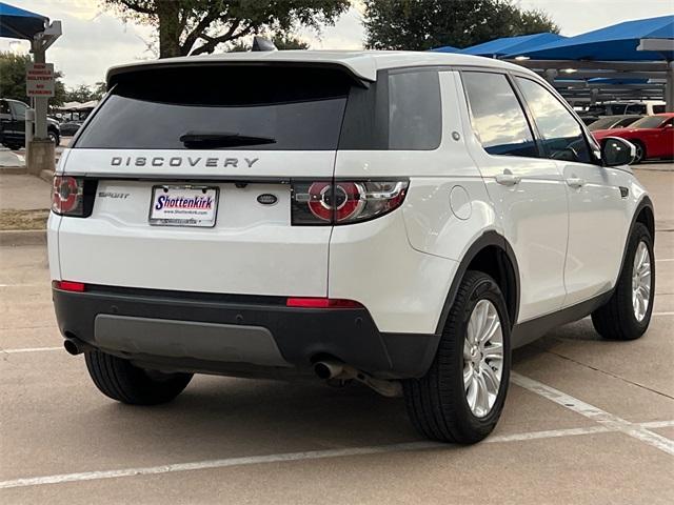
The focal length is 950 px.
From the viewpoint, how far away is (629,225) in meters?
6.29

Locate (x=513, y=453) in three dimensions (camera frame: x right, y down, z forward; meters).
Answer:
(0.80, 0.91, 4.30)

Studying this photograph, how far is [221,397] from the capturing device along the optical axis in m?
5.28

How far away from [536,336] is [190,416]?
1927 mm

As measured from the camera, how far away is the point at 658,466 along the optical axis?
4.16 m

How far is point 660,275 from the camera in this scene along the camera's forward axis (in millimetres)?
9562

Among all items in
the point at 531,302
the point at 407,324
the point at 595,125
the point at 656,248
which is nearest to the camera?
the point at 407,324

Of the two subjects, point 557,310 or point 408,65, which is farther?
point 557,310

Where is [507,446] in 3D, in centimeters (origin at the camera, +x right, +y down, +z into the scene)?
(79, 90, 440)

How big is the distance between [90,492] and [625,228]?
3891mm

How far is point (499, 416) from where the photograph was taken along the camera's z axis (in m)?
4.56

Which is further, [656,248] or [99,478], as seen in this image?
[656,248]

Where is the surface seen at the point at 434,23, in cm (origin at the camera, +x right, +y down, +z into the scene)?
(497, -1168, 4850)

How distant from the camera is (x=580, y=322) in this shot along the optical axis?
722cm

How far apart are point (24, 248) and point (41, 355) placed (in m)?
5.49

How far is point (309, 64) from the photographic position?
4.02 metres

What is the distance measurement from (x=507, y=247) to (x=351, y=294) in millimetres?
1147

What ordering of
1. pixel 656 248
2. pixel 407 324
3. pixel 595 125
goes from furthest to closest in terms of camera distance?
pixel 595 125 > pixel 656 248 > pixel 407 324

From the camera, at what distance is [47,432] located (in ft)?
15.3

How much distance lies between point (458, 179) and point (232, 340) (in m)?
1.26

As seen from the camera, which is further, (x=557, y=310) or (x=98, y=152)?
(x=557, y=310)

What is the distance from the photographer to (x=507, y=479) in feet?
13.1

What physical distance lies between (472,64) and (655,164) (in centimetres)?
2329
